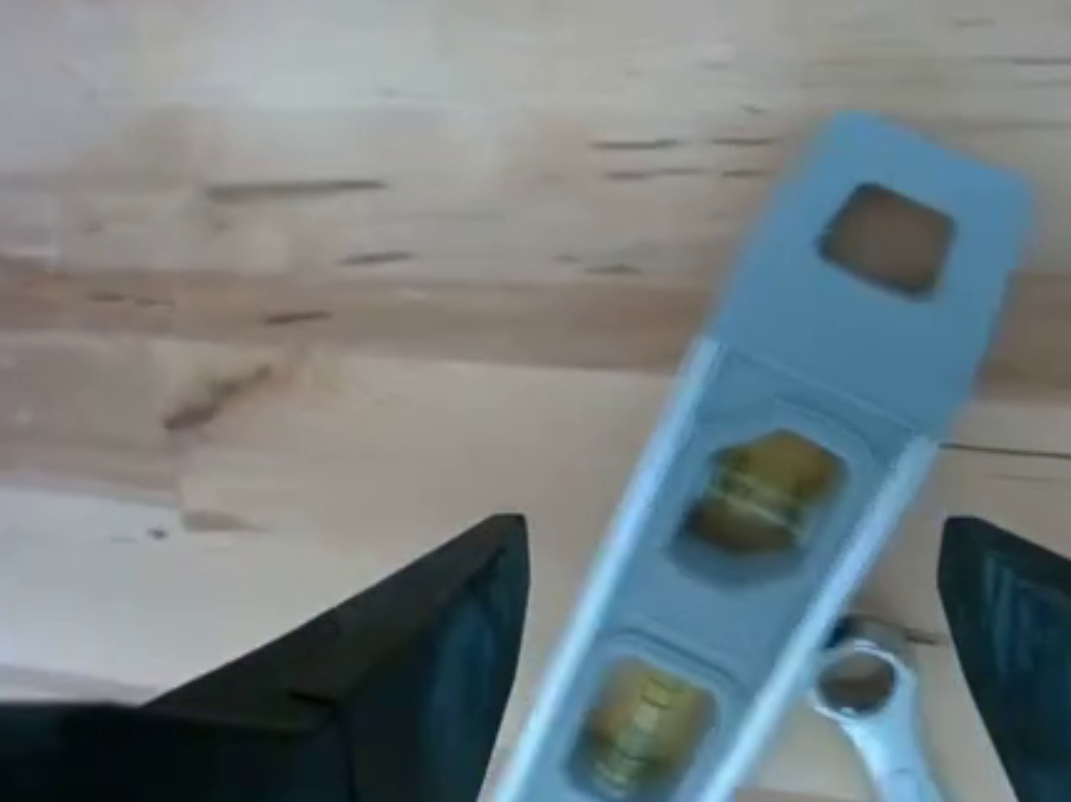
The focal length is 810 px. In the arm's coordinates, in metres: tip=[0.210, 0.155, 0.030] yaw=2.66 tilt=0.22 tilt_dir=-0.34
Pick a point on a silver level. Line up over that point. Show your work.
Silver level: pixel (733, 536)
Spot straight below the gripper: (751, 470)
Gap right in the picture ~ -0.003 m
Gap up in the picture ~ -0.012 m
Picture right, in the arm's axes = (cos(yaw), sin(yaw)) = (cos(2.66), sin(2.66)) = (-0.886, 0.463)
Picture up, in the arm's axes = (-sin(yaw), cos(yaw)) = (-0.463, -0.886)
Move = gap right * picture right + gap up * picture up = -0.003 * (-0.886, 0.463) + (-0.012) * (-0.463, -0.886) = (0.008, 0.009) m
Goal = tip + move = (0.210, 0.155) + (0.008, 0.009) = (0.218, 0.164) m
Distance to move = sqrt(0.008**2 + 0.009**2) = 0.012 m
Lined up before moving (within 0.02 m)? 0.012 < 0.02, so yes
